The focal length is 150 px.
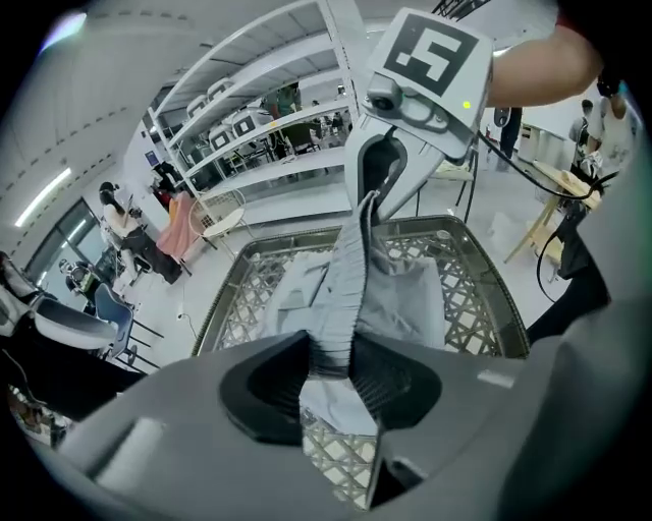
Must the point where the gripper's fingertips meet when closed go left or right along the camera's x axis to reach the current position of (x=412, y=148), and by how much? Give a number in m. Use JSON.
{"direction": "right", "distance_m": 0.066}

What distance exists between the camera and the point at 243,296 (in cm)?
33.1

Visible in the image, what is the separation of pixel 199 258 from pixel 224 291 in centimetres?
213.7

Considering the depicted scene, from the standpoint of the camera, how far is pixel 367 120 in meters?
0.115

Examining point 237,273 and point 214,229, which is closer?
point 237,273

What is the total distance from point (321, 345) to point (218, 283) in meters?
1.718

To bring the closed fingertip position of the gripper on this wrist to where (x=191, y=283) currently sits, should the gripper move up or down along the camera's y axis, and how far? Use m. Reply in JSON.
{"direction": "down", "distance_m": 0.268}

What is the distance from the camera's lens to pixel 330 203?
1.596 meters

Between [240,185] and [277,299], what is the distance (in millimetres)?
1564

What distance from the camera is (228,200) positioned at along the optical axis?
2154 mm

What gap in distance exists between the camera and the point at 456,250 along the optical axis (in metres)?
0.272

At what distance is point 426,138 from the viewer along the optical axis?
0.092m

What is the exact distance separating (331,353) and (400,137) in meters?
0.176

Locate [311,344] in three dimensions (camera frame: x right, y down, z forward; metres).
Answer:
(-0.009, 0.057, 0.092)

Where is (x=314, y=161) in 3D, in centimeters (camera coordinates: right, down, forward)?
(-9.2, -85.6, 122.7)

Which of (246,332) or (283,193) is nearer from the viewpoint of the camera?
(246,332)

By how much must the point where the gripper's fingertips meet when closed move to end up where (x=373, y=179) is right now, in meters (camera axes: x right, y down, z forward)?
(0.047, -0.141, 0.047)

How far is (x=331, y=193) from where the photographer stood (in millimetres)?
1716

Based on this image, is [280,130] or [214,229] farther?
[280,130]

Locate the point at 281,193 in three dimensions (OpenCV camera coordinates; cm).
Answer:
(-61.2, -90.6, 204.5)

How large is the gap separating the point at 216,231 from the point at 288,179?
1.538 meters

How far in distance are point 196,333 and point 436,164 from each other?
1717mm

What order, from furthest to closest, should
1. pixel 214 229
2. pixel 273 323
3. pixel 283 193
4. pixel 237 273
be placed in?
pixel 283 193, pixel 214 229, pixel 237 273, pixel 273 323

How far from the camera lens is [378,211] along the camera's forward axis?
144 millimetres

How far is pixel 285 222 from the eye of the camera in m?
1.825

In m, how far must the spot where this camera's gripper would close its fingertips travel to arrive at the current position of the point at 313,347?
0.026

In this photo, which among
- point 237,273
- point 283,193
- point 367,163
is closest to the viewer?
point 367,163
